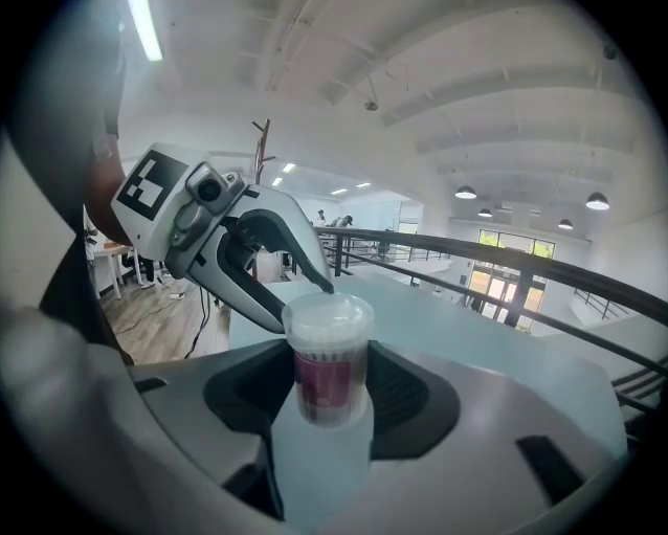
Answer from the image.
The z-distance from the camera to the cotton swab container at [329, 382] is 0.08m.
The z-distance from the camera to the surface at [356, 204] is 5.47m.
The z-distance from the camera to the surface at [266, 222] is 0.13m.
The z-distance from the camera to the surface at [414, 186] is 4.43m.
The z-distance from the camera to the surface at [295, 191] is 5.15m.
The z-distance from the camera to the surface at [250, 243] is 0.16m.
